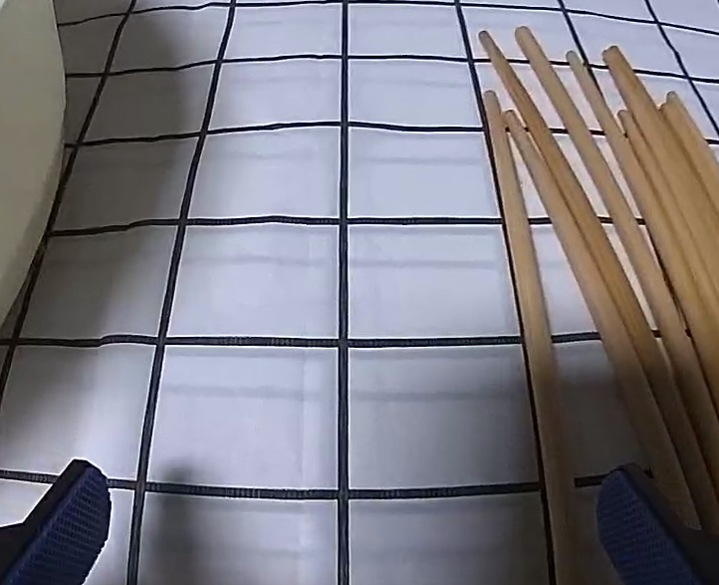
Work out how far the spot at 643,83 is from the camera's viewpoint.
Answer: Approximately 8.4 in
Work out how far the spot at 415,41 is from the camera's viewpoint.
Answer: Approximately 8.8 in
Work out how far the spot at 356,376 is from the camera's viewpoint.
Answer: Approximately 5.9 in
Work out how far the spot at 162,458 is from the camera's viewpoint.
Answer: Approximately 5.4 in
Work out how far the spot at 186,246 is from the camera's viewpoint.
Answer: Approximately 6.7 in
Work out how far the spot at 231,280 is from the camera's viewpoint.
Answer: Approximately 6.5 in
